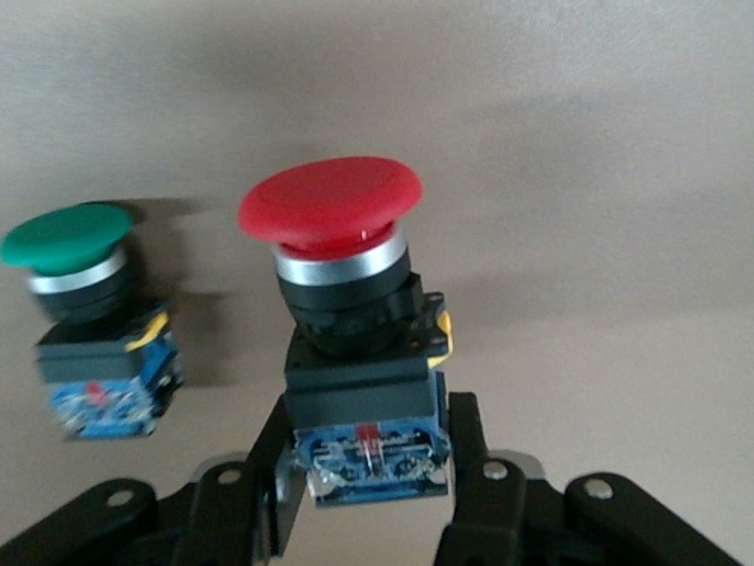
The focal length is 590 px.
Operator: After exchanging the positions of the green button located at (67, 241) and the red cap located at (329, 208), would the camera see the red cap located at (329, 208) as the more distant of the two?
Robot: yes
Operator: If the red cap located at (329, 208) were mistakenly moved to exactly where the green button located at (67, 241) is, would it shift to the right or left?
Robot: left
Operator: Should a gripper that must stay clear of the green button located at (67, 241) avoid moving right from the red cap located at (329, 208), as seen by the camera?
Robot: no
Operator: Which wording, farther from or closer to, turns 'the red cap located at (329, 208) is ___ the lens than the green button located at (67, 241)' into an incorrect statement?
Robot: farther from
